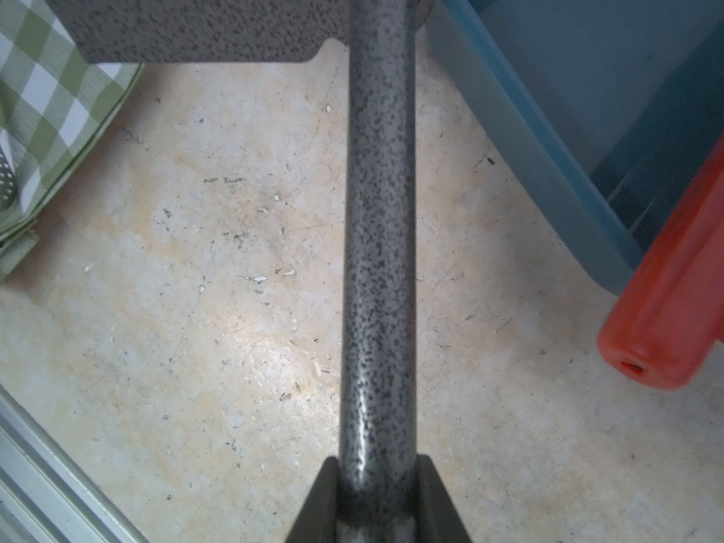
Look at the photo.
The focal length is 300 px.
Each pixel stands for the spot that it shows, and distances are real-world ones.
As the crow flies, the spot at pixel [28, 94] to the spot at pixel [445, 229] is 28.7 cm.
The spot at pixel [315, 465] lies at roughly 20.3 cm from the camera.
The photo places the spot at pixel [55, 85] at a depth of 21.5 cm.
